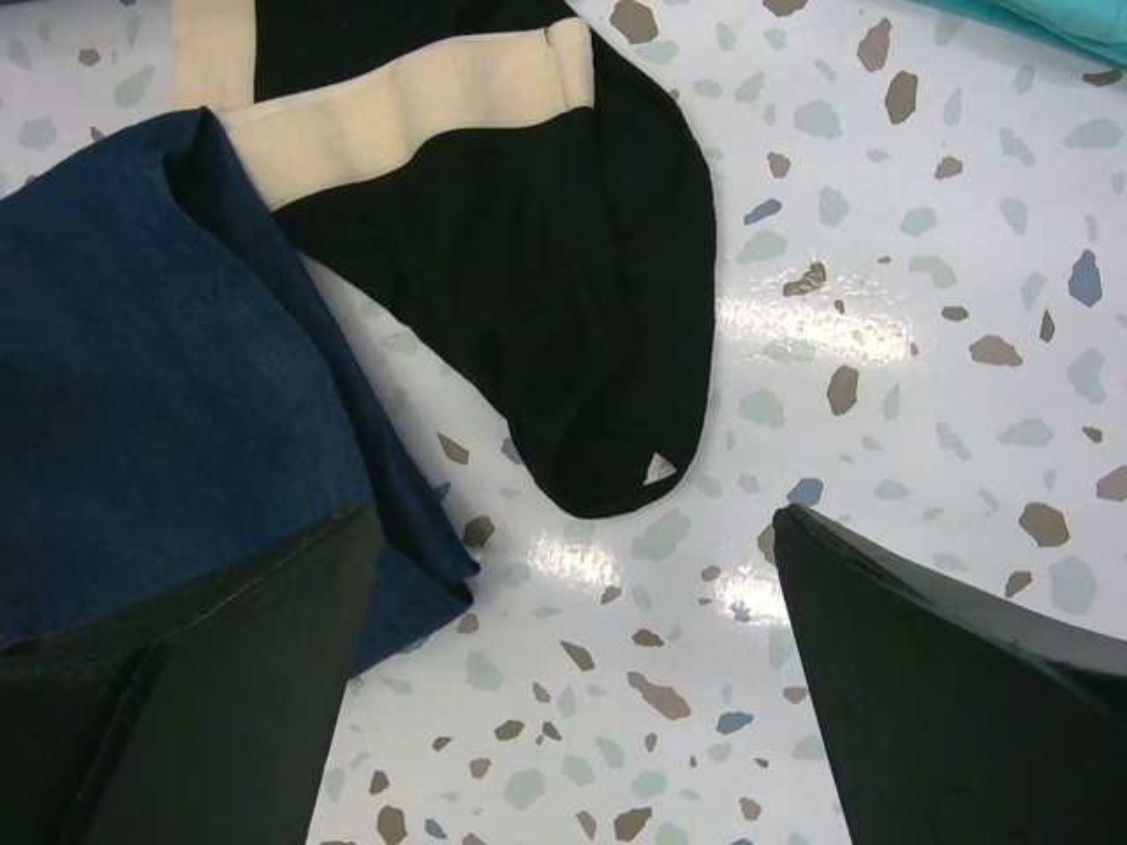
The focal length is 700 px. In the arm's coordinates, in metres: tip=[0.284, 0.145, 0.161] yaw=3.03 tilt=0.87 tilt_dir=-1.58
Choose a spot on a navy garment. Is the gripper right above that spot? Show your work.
Navy garment: pixel (194, 414)
Going straight down, the gripper lands at: (612, 474)
Error right in the picture ≈ -0.177 m
Error up in the picture ≈ 0.023 m
Picture right, in the arm's axes = (cos(yaw), sin(yaw)) = (cos(3.03), sin(3.03)) = (-0.994, 0.111)
Picture up, in the arm's axes = (-sin(yaw), cos(yaw)) = (-0.111, -0.994)
Move = error right * picture right + error up * picture up = -0.177 * (-0.994, 0.111) + 0.023 * (-0.111, -0.994) = (0.173, -0.043) m
Goal = tip + move = (0.284, 0.145) + (0.173, -0.043) = (0.457, 0.102) m
Length of the move = sqrt(0.173^2 + (-0.043)^2) = 0.178 m
Lined up (within 0.02 m)? 0.178 >= 0.02, so no
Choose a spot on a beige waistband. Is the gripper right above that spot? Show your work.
Beige waistband: pixel (346, 132)
Going straight down, the gripper lands at: (612, 474)
Error right in the picture ≈ -0.114 m
Error up in the picture ≈ 0.144 m
Picture right, in the arm's axes = (cos(yaw), sin(yaw)) = (cos(3.03), sin(3.03)) = (-0.994, 0.111)
Picture up, in the arm's axes = (-sin(yaw), cos(yaw)) = (-0.111, -0.994)
Move = error right * picture right + error up * picture up = -0.114 * (-0.994, 0.111) + 0.144 * (-0.111, -0.994) = (0.097, -0.156) m
Goal = tip + move = (0.284, 0.145) + (0.097, -0.156) = (0.381, -0.011) m
Length of the move = sqrt(0.097^2 + (-0.156)^2) = 0.184 m
Lined up (within 0.02 m)? 0.184 >= 0.02, so no
